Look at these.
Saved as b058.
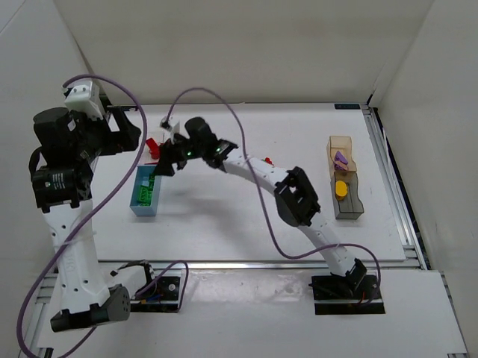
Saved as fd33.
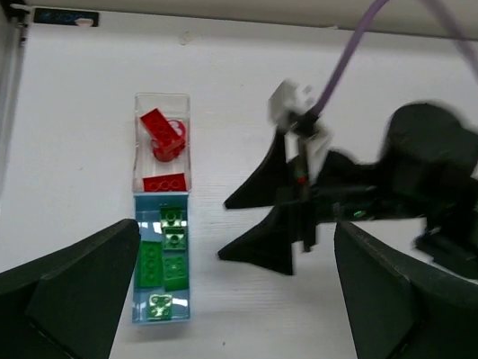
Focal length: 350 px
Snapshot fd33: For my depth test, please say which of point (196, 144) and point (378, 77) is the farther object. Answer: Point (378, 77)
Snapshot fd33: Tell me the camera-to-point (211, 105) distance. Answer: Roughly 62.5 cm
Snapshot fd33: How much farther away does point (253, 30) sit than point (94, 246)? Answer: Roughly 58.6 cm
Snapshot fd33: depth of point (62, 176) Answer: Roughly 54.2 cm
